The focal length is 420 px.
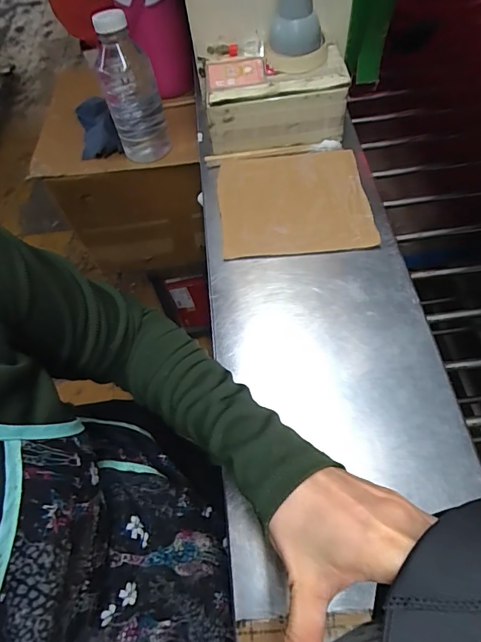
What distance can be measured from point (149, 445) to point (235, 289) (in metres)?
0.202

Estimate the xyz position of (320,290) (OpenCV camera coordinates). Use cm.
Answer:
(9.4, -3.7, 50.0)

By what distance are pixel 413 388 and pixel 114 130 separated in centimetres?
64.9

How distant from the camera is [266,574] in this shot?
0.361 m

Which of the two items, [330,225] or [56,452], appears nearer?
[56,452]

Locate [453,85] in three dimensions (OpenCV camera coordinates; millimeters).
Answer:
(378, -417, 745)

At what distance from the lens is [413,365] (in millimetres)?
442

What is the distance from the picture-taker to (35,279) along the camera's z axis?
0.269 metres

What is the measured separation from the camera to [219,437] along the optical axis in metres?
0.275

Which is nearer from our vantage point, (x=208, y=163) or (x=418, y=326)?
(x=418, y=326)

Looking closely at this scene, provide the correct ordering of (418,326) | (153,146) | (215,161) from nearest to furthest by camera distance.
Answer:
(418,326) → (215,161) → (153,146)

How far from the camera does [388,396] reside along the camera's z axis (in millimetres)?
430

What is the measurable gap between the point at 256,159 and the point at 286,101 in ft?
0.278

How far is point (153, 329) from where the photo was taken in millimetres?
371

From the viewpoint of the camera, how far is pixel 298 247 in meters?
0.529

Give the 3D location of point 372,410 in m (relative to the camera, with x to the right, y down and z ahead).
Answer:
(0.131, 0.088, 0.424)

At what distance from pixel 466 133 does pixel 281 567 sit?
699mm

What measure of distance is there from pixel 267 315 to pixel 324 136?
0.990ft

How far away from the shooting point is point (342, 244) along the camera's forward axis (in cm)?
52.3

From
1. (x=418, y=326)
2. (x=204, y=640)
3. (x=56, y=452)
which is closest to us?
(x=56, y=452)

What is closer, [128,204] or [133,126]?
[133,126]

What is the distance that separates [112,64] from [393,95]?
485mm

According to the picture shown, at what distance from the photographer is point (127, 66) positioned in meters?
0.660
